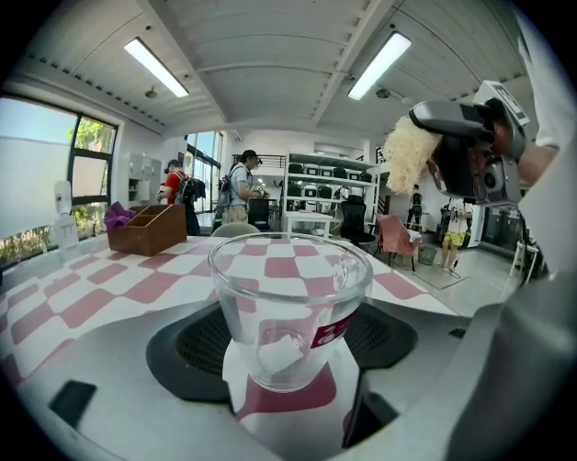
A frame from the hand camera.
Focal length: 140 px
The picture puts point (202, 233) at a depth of 2.67 metres.
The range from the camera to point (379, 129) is 2.52 metres.
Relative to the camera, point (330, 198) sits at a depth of 2.65 metres.
